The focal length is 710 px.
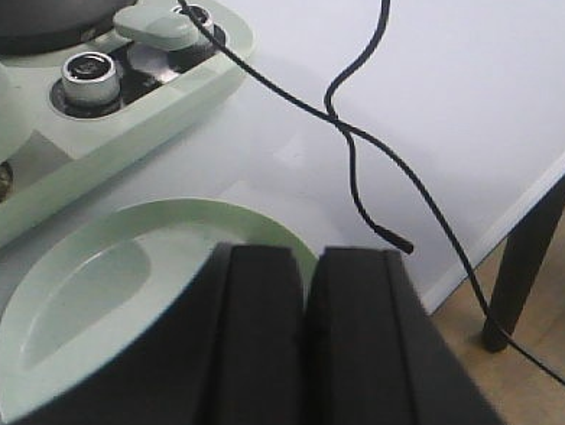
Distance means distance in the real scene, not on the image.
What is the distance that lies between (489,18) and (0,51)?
429 millimetres

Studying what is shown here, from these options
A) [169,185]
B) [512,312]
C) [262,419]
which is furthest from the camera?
[512,312]

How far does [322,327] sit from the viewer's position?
0.301 ft

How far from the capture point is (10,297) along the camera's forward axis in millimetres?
430

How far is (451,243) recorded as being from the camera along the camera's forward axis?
18.74 inches

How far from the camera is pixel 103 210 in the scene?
0.475 metres

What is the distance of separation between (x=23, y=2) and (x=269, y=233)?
262mm

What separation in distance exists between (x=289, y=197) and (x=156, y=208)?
0.095 m

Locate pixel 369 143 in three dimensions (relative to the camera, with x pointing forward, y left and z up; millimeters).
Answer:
(532, -66, 52)

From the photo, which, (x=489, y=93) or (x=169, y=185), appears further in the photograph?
(x=489, y=93)

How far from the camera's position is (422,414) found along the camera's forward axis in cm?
7.6

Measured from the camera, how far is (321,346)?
0.089 meters

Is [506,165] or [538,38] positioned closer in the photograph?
[506,165]

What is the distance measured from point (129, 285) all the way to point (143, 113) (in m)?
0.108

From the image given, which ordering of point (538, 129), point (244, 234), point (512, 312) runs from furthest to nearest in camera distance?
point (512, 312) > point (538, 129) > point (244, 234)

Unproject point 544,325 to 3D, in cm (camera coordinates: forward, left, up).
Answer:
(136.1, -49.5, -21.3)

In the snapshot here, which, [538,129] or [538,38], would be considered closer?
[538,129]

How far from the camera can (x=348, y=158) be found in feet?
1.711

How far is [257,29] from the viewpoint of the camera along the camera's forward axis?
61.5 cm

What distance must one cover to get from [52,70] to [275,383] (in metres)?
0.434

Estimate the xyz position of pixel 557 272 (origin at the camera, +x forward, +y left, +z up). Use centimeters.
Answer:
(144.1, -55.5, -12.0)

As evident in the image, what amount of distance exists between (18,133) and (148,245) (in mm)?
109

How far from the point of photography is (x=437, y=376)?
0.083 metres
